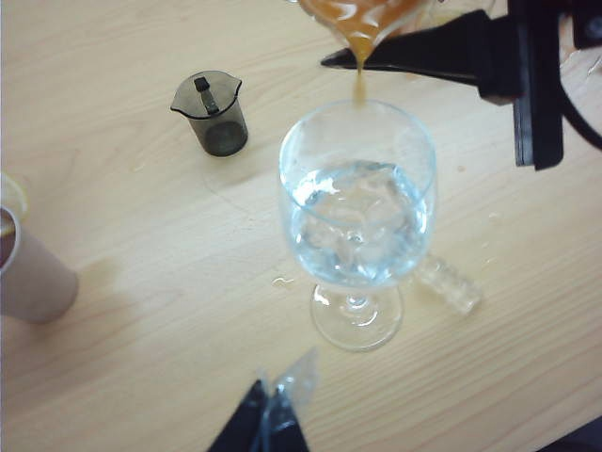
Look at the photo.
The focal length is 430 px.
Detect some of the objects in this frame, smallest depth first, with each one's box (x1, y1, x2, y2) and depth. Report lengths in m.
white paper cup: [0, 207, 78, 323]; 0.330 m
lemon slice: [0, 171, 28, 236]; 0.331 m
small black measuring cup: [170, 71, 248, 156]; 0.414 m

